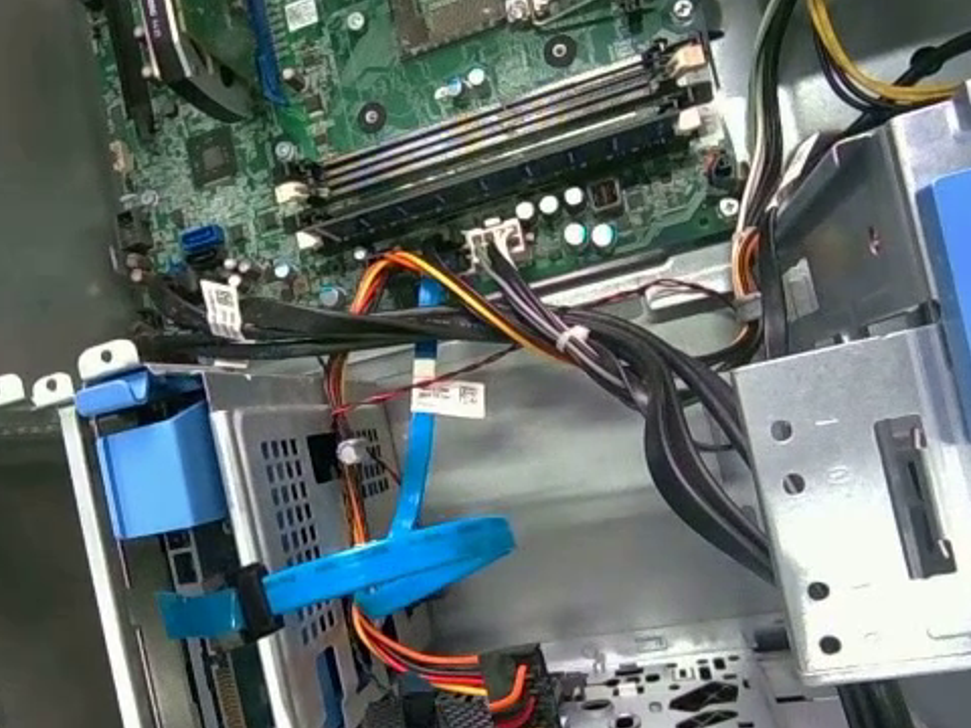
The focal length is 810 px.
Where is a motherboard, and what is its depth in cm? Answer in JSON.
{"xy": [328, 102], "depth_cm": 32.6}
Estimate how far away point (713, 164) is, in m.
0.273
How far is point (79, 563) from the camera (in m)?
0.286
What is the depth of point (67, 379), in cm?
20.1
